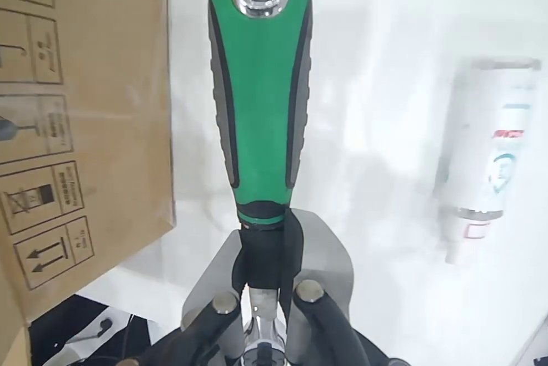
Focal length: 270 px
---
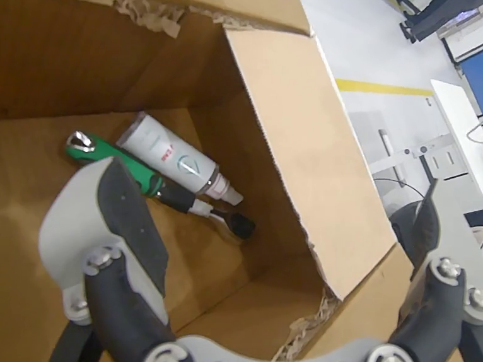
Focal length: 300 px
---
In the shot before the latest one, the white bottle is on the right.
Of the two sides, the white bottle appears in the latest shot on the left.
